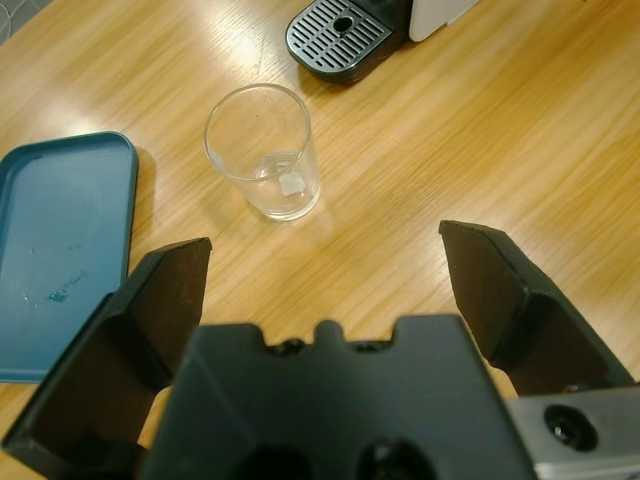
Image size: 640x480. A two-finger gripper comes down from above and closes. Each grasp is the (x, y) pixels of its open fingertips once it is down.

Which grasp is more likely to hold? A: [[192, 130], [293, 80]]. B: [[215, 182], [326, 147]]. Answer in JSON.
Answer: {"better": "B", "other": "slips"}

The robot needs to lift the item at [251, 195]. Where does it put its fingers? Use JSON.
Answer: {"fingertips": [[212, 180], [320, 121]]}

